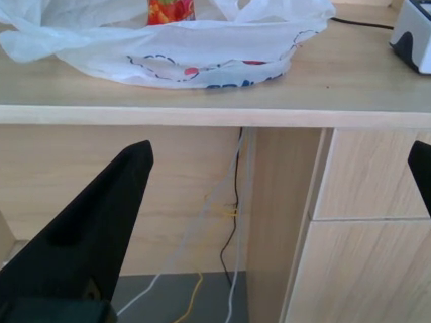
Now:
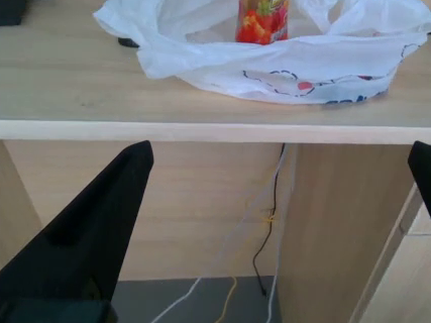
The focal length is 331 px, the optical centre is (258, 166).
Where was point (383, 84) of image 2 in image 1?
[274, 69]
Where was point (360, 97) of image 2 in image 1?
[246, 81]
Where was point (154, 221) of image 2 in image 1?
hidden
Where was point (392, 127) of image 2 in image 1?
[269, 110]
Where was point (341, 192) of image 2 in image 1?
[275, 183]
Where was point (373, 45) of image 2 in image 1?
[259, 31]
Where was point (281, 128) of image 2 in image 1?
[157, 112]
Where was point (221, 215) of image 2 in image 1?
[184, 210]
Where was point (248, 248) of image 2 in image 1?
[214, 244]
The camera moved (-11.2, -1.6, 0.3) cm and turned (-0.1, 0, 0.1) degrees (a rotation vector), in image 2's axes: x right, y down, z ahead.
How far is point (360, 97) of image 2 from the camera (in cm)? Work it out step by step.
In image 1: (246, 81)
Lens distortion: small
Without the rotation = (246, 81) rotated by (0.1, 0, -0.1) degrees = (246, 80)
Parallax in x = 246 - 360 = -114 px
Pixels from centre = 246 - 258 = -12 px
Depth = (focal length * move right - pixels from centre * move ahead) / parallax = (331 * (-11.2) - (-12) * 0.3) / (-114) = (-3707.2 - (-3.6)) / (-114) = -3703.6 / (-114) = 32.5 cm
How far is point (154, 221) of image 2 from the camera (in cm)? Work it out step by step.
In image 1: hidden, so can't triangulate
Depth by eye ~ 100.0 cm
